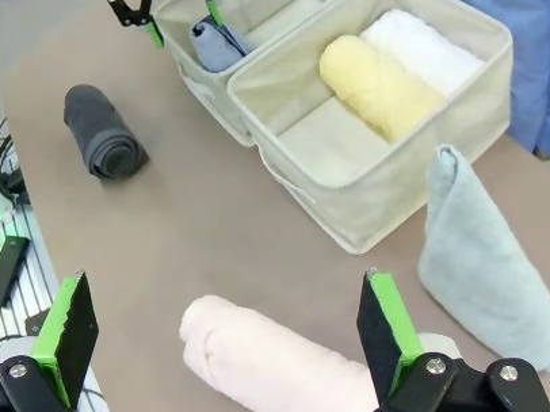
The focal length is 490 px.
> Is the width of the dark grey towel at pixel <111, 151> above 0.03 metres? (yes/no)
yes
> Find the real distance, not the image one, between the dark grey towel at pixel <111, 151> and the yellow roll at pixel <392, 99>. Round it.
Somewhere around 0.39 metres.
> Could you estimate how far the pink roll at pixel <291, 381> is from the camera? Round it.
The camera is 0.42 metres from the pink roll at pixel <291, 381>.
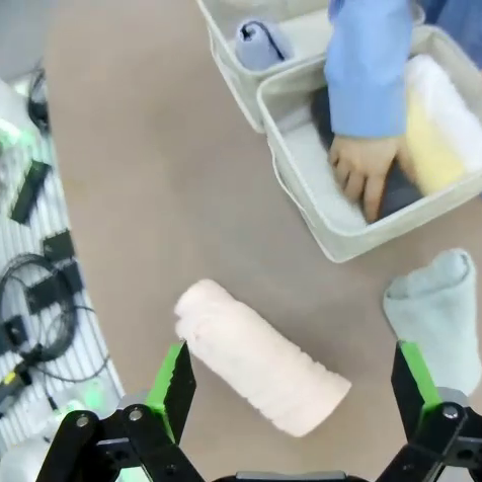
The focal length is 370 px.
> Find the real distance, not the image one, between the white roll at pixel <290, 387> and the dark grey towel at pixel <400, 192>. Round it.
Somewhere around 0.28 metres.
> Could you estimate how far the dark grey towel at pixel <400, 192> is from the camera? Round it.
The camera is 0.46 metres from the dark grey towel at pixel <400, 192>.
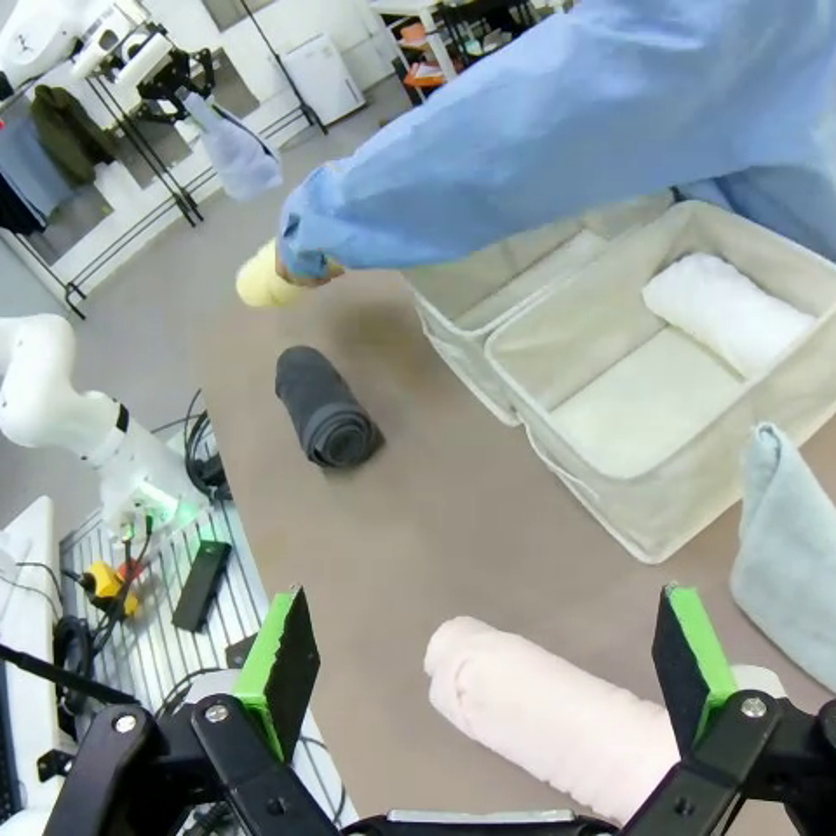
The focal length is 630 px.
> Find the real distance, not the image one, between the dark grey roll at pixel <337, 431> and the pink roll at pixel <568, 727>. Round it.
Somewhere around 0.41 metres.
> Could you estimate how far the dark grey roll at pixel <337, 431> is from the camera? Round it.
The camera is 0.69 metres from the dark grey roll at pixel <337, 431>.
